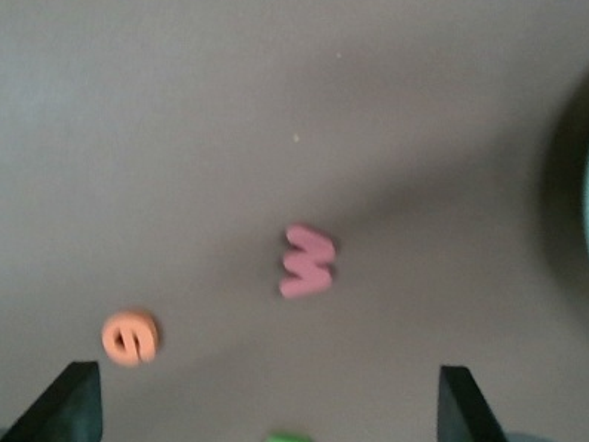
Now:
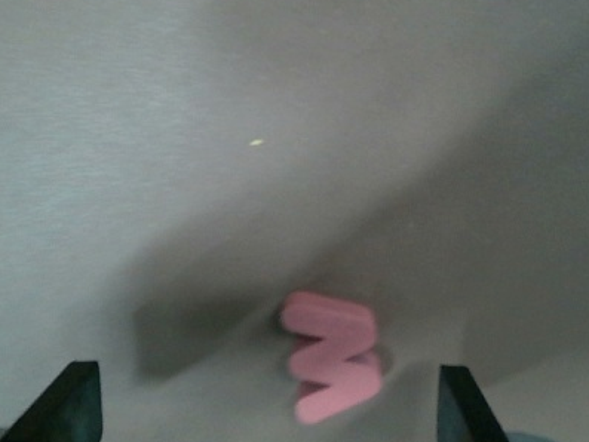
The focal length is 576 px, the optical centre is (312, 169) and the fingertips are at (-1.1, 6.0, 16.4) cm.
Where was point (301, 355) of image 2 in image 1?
[290, 257]
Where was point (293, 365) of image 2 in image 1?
[284, 262]
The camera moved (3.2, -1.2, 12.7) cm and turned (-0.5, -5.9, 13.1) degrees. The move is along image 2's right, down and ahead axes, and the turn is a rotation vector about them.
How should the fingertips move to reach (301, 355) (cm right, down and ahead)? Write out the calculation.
Same point in image 1: (290, 257)
Lens distortion: small
With the camera's turn undone = (290, 257) rotated by (0.5, 5.9, -13.1) degrees = (369, 248)
Parallax in y = 248 - 355 = -107 px
Pixels from centre = 248 - 169 = 79 px
Depth = (focal length · move down - pixels from centre · move ahead) / parallax = (576 · (-1.2) - 79 · 12.7) / (-107) = (-691.2 - 1003.3) / (-107) = -1694.5 / (-107) = 15.8 cm
Right of the camera = (x - centre x) · depth / focal length = (301 - 312) · 15.8 / 576 = -0.3 cm
Down from the camera = (y - centre y) · depth / focal length = (355 - 169) · 15.8 / 576 = 5.1 cm
Offset = (right, down, depth) - fingertips = (-0.3, 5.1, 15.8) - (-1.1, 6.0, 16.4) = (0.8, -0.9, -0.6) cm
Would closing now pinch that exact spot? yes
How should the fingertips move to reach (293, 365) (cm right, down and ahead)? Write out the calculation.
Same point in image 1: (284, 262)
Lens distortion: small
With the camera's turn undone = (284, 262) rotated by (0.5, 5.9, -13.1) degrees = (364, 254)
Parallax in y = 254 - 365 = -111 px
Pixels from centre = 254 - 169 = 85 px
Depth = (focal length · move down - pixels from centre · move ahead) / parallax = (576 · (-1.2) - 85 · 12.7) / (-111) = (-691.2 - 1079.5) / (-111) = -1770.7 / (-111) = 16.0 cm
Right of the camera = (x - centre x) · depth / focal length = (293 - 312) · 16.0 / 576 = -0.5 cm
Down from the camera = (y - centre y) · depth / focal length = (365 - 169) · 16.0 / 576 = 5.4 cm
Offset = (right, down, depth) - fingertips = (-0.5, 5.4, 16.0) - (-1.1, 6.0, 16.4) = (0.6, -0.6, -0.4) cm
Would closing now pinch that exact spot? yes
